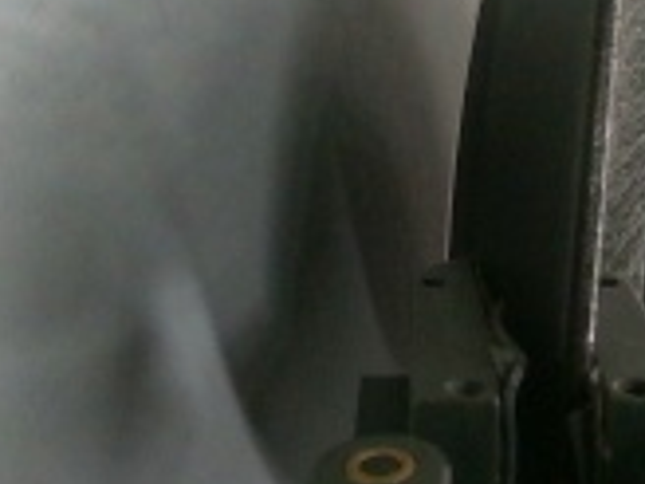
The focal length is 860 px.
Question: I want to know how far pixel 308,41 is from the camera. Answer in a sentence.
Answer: Its depth is about 0.146 meters.

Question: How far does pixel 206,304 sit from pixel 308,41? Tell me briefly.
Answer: Around 0.049 meters, point to point.

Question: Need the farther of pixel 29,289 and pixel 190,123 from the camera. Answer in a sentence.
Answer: Pixel 190,123 is further.

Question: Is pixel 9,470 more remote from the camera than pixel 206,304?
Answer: no

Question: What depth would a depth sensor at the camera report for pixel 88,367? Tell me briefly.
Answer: Looks like 0.106 meters.

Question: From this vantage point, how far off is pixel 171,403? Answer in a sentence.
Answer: I'd say 0.121 meters.

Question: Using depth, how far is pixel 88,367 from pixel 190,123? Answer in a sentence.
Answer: That's roughly 0.036 meters.

